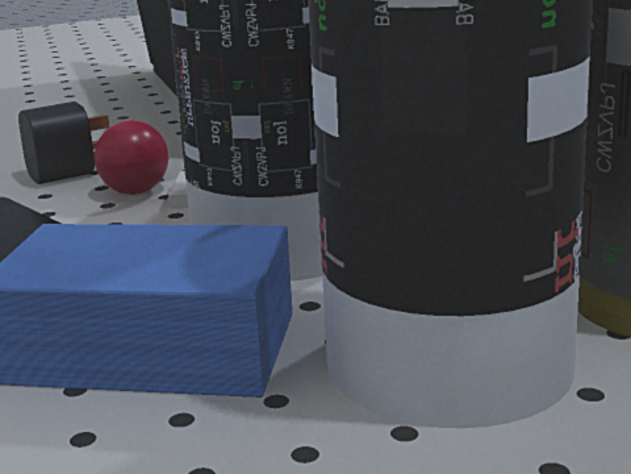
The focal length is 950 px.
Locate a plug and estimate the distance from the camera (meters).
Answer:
(58,141), 0.561 meters

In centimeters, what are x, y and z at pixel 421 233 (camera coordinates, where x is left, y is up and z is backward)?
(-3.2, 0.1, -29.2)

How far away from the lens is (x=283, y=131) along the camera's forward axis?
1.314 ft

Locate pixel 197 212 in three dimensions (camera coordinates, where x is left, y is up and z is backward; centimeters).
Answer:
(5.4, 1.1, -43.4)

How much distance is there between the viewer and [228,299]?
0.32 metres

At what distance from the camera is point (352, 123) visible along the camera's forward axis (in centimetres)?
29.1

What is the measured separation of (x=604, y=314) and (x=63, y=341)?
7.95 inches

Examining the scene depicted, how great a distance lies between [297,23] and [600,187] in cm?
13.3

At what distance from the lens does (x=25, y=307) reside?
1.100ft

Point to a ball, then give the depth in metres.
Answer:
[132,157], 0.523 metres

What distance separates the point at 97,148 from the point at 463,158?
0.990 ft

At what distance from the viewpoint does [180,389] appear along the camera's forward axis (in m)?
0.34

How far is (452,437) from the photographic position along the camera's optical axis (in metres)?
0.31

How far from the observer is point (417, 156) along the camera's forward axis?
0.28m

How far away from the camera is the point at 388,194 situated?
0.955 ft

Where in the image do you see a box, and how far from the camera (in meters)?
[138,308], 0.329 meters
